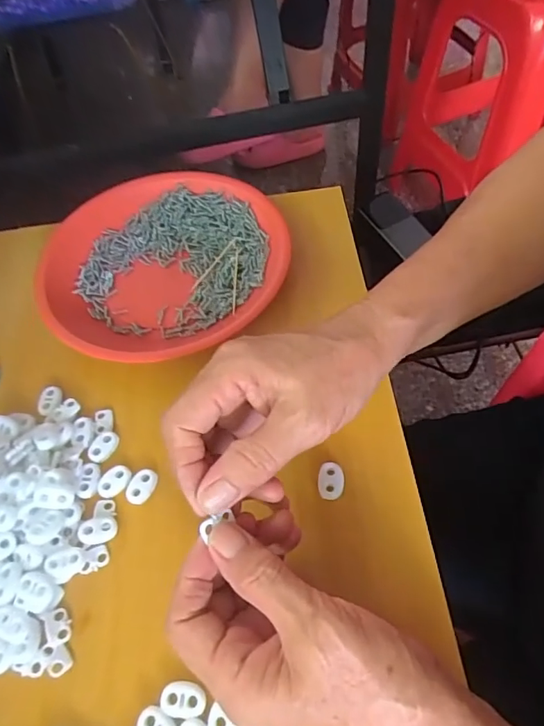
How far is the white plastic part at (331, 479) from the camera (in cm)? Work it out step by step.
Edge pixels: (331, 461), (331, 501)
Real span ≈ 2.4 cm
Span in pixels = 501 - 461 = 40 px
Focal length ≈ 510 px
Depth = focal length · real span / span in pixels = 510 · 2.4 / 40 = 30.6 cm
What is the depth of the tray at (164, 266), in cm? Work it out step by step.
Edge pixels: (38, 268), (288, 266)
Real span ≈ 20.1 cm
Span in pixels = √((288 - 38)² + (268 - 266)²) = 250 px
Depth = focal length · real span / span in pixels = 510 · 20.1 / 250 = 41.0 cm
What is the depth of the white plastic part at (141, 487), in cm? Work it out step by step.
Edge pixels: (151, 469), (131, 504)
Real span ≈ 2.5 cm
Span in pixels = √((151 - 131)² + (504 - 469)²) = 40 px
Depth = focal length · real span / span in pixels = 510 · 2.5 / 40 = 31.9 cm
